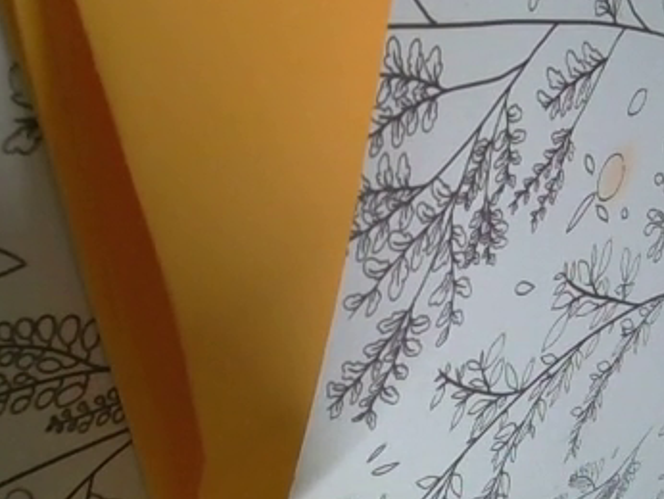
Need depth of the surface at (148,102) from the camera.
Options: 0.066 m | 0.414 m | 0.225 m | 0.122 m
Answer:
0.066 m
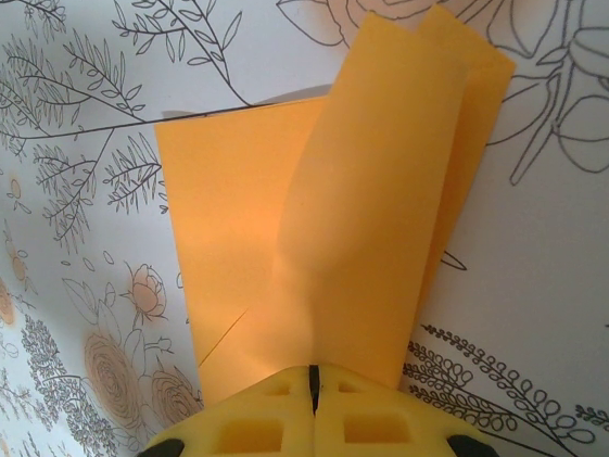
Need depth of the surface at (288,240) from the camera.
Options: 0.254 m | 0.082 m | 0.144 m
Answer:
0.082 m
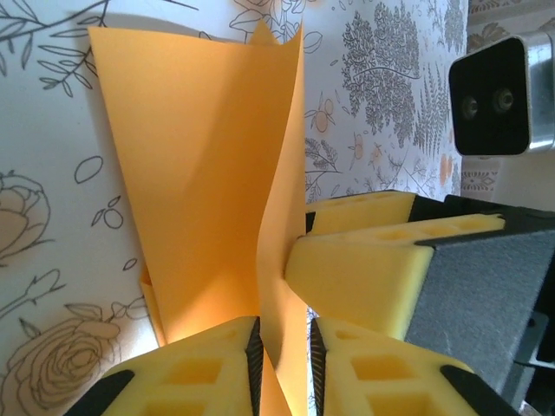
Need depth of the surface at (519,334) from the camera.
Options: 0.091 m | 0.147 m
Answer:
0.091 m
